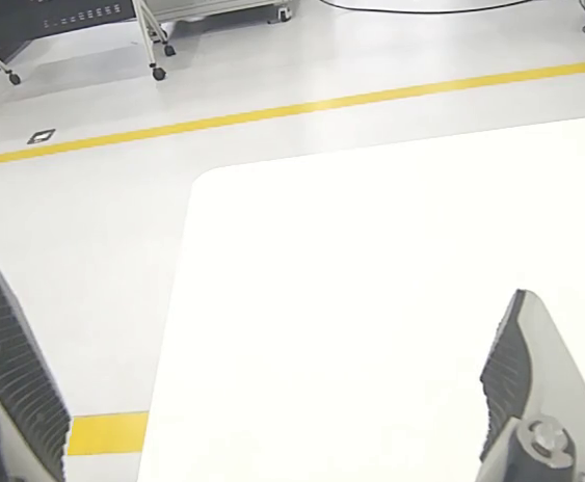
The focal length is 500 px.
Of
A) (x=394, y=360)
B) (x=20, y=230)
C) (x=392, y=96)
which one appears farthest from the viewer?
(x=392, y=96)

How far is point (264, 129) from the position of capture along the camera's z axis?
211.2 centimetres

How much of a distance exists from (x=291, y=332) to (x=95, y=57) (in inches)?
128.49

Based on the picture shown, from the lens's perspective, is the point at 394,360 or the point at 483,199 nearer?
the point at 394,360

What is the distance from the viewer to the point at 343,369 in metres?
0.336

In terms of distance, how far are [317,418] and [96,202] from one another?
1.782 meters

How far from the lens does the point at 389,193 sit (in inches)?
18.35

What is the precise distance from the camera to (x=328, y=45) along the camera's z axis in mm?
2659

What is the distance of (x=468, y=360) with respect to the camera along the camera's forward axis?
0.328m

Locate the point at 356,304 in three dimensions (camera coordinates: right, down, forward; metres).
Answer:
(0.049, 0.048, 0.376)

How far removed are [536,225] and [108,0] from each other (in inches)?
110.94

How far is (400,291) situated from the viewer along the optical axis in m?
0.379

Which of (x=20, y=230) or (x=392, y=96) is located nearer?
(x=20, y=230)

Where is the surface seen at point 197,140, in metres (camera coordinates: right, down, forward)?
(-0.402, -0.425, 2.129)

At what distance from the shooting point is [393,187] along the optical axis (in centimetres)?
47.2

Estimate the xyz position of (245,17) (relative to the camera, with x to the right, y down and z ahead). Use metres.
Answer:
(-0.298, -1.420, 3.219)

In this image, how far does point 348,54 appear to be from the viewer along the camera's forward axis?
2543 mm

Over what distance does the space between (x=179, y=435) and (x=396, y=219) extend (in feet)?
0.828

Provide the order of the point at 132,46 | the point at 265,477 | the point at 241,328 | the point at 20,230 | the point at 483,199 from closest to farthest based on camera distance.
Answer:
the point at 265,477 → the point at 241,328 → the point at 483,199 → the point at 20,230 → the point at 132,46

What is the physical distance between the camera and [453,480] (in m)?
0.273

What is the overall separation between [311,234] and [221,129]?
5.972 ft

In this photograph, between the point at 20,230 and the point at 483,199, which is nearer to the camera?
the point at 483,199

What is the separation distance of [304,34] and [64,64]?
153.8 cm
